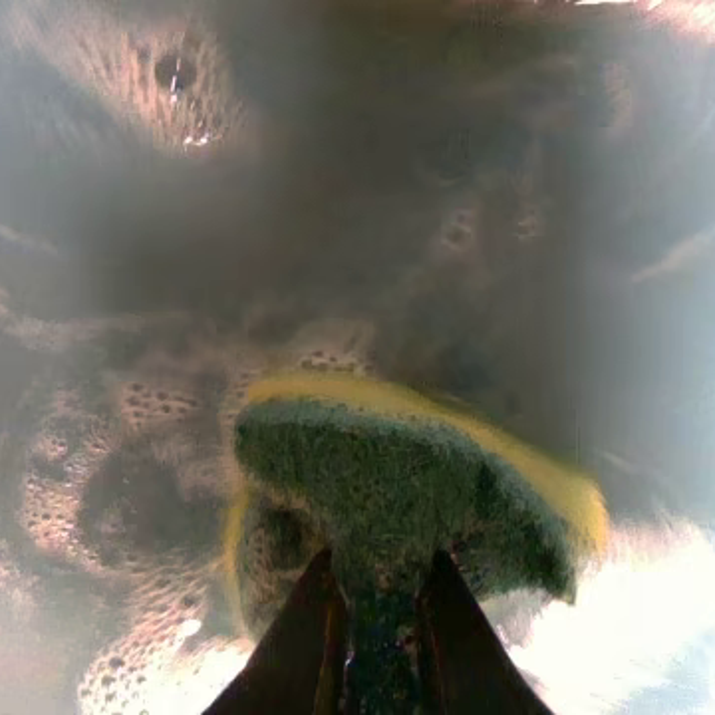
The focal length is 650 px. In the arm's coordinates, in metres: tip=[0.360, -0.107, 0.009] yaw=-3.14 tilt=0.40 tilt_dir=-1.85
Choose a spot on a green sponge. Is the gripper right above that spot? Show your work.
Green sponge: pixel (390, 479)
Where the gripper would land: (370, 571)
Offset right in the picture ≈ 0.002 m
Offset up in the picture ≈ 0.016 m
Picture right, in the arm's axes = (cos(yaw), sin(yaw)) = (cos(-3.14), sin(-3.14)) = (-1.000, -0.002)
Picture up, in the arm's axes = (-sin(yaw), cos(yaw)) = (0.002, -1.000)
Move = offset right × picture right + offset up × picture up = 0.002 × (-1.000, -0.002) + 0.016 × (0.002, -1.000) = (-0.002, -0.016) m
Goal = tip + move = (0.360, -0.107) + (-0.002, -0.016) = (0.358, -0.123) m
Distance to move = √((-0.002)² + (-0.016)²) = 0.016 m
Lined up (within 0.02 m)? 0.016 < 0.02, so yes
